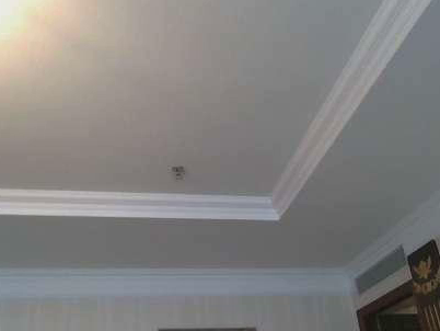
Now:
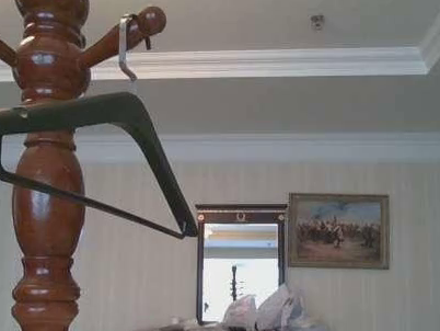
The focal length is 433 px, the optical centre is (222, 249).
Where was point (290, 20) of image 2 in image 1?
[152, 169]
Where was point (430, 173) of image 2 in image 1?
[291, 305]
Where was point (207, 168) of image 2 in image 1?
[70, 304]
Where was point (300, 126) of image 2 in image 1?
[167, 262]
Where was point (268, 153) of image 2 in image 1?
[136, 289]
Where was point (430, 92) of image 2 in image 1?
[283, 235]
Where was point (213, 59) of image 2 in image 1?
[76, 199]
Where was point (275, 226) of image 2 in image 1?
out of view
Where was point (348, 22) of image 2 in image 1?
[205, 174]
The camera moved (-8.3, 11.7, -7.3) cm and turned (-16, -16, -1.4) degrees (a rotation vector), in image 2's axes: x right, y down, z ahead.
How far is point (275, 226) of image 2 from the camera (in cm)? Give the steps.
Match in image 1: out of view, so can't triangulate
Estimated depth ≈ 352.0 cm
